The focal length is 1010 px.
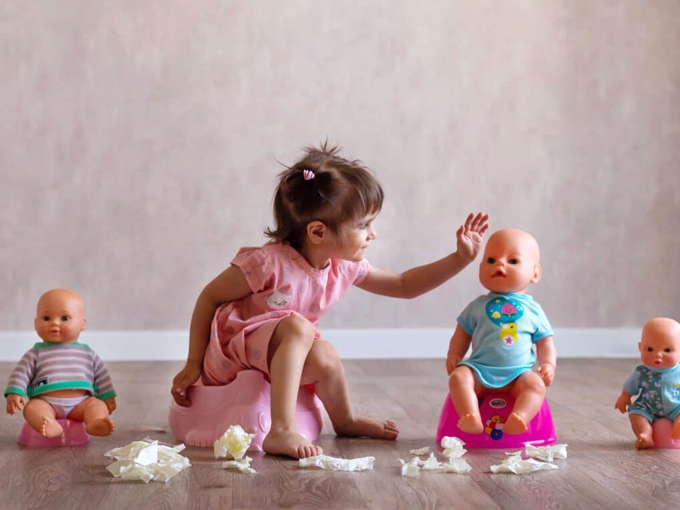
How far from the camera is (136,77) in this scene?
354cm

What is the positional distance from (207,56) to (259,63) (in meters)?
0.18

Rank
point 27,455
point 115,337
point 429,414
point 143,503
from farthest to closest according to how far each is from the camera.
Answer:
1. point 115,337
2. point 429,414
3. point 27,455
4. point 143,503

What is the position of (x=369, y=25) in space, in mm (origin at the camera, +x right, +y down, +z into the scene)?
(105, -828, 3623)

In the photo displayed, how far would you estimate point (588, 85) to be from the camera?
3.72 meters

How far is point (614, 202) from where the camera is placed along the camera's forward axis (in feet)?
12.3

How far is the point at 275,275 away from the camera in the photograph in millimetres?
2000

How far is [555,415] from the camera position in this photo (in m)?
2.33

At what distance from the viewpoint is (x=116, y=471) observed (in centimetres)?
162

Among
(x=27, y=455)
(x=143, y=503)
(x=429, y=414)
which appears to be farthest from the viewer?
(x=429, y=414)

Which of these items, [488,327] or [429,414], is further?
[429,414]

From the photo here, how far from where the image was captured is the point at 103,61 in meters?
3.52

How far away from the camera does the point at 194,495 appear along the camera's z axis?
1.49 metres

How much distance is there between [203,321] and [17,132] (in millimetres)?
1795

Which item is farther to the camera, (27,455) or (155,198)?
(155,198)

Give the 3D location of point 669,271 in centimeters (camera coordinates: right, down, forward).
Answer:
(122, 6, 376)

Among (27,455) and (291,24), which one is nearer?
(27,455)

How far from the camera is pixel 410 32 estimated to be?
3.64m

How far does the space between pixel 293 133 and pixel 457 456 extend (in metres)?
2.03

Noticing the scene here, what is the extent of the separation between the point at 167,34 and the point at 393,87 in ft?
2.73

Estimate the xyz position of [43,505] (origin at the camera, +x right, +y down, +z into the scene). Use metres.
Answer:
(-0.42, 0.35, 1.42)

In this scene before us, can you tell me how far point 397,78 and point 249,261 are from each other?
1.80 meters

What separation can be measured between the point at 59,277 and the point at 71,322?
1.66m
